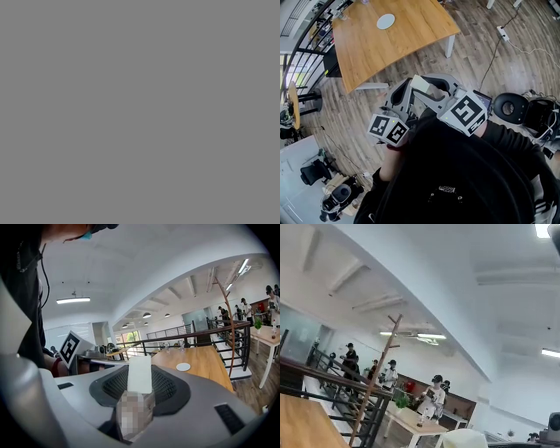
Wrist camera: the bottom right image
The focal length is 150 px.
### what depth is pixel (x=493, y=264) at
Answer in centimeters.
Around 238.6 centimeters.

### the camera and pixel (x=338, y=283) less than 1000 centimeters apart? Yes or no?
Yes.

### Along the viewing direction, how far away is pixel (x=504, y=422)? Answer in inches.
Around 127.3 inches.

